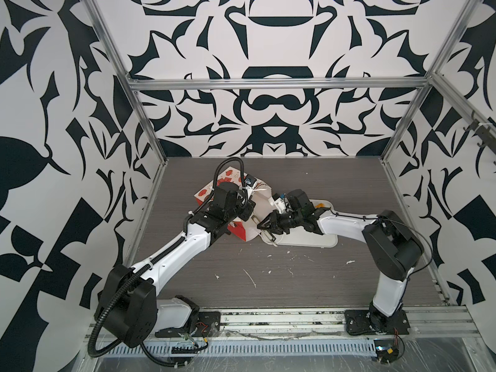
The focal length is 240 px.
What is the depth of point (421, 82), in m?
0.949
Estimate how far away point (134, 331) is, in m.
0.414
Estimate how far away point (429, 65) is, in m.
0.917
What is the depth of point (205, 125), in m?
1.123
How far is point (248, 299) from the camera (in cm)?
80.7
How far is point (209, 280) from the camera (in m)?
0.849
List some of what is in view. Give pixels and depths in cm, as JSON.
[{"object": "aluminium base rail", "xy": [453, 323], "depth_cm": 76.7}]
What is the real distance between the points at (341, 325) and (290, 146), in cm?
80.4
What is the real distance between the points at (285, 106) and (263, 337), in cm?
89.5
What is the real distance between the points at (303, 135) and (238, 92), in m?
0.380
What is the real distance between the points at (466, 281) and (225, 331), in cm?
81.0
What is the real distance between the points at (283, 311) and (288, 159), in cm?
73.5
